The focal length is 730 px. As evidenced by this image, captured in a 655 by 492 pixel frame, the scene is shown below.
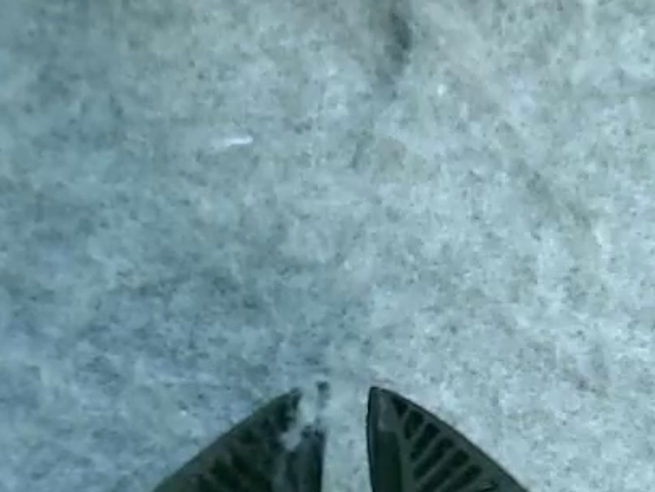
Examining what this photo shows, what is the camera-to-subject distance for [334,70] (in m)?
0.139

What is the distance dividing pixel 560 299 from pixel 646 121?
1.55 inches

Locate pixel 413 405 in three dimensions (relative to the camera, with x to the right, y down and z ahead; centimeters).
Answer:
(1.4, 2.7, 12.1)

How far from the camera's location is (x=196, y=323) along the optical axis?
13.1 cm

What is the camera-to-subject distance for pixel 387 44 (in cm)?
14.0

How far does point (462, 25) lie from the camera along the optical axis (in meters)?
0.140

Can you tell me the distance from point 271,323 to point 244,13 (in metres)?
0.058

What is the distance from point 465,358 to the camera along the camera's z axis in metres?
0.131

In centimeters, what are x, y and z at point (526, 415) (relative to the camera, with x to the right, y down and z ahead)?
(3.7, 3.1, 13.0)

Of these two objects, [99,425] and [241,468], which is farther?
[99,425]

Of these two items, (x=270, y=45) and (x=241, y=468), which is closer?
(x=241, y=468)

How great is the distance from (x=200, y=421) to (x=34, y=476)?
0.092 feet

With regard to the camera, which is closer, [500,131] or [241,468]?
[241,468]

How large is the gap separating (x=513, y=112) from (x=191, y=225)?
0.064 meters

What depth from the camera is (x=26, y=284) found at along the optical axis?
131 mm

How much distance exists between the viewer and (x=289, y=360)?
13.0 centimetres

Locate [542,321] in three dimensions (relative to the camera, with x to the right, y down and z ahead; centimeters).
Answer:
(4.0, 1.4, 13.3)

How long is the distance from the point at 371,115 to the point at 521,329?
0.161 ft

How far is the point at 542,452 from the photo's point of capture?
0.130m

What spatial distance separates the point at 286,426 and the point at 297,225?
38mm

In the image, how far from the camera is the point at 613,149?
13.8cm
